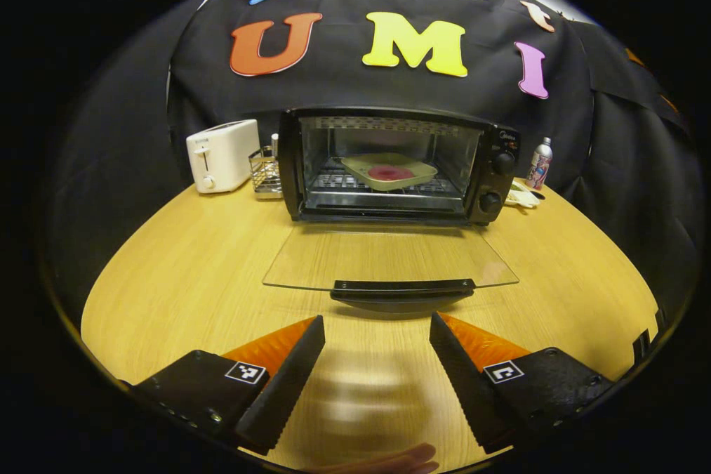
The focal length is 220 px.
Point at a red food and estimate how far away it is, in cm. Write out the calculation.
Position in the image: (386, 173)
Edges: (367, 172), (411, 172)
Size in pixels = 411 - 367 = 44 px
True size ~ 7.3 cm
Depth = focal length * true size / size in pixels = 220 * 7.3 / 44 = 36.5 cm
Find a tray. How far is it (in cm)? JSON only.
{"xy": [358, 163], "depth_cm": 39.1}
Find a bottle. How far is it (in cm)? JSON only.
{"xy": [542, 156], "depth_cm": 47.8}
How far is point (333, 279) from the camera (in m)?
0.24
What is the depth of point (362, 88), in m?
0.54
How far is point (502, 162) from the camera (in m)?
0.26
